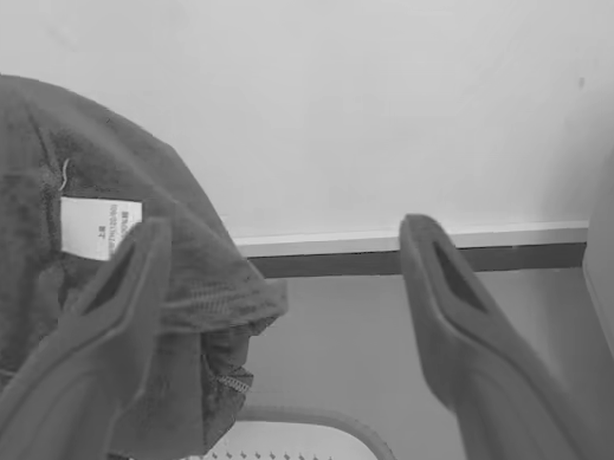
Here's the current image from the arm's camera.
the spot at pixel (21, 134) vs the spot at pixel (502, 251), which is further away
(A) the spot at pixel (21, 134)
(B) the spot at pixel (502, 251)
(B)
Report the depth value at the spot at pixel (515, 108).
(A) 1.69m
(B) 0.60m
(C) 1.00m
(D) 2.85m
(B)
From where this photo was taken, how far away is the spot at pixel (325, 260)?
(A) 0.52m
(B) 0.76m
(B)
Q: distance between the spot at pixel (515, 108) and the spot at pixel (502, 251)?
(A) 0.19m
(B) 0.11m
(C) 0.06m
(A)
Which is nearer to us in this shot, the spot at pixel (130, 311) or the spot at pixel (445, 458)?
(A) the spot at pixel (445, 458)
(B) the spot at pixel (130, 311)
(B)
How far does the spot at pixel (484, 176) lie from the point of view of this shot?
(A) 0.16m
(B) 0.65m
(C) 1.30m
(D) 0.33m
(B)
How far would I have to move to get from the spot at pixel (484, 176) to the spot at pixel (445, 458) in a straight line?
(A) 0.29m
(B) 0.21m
(A)
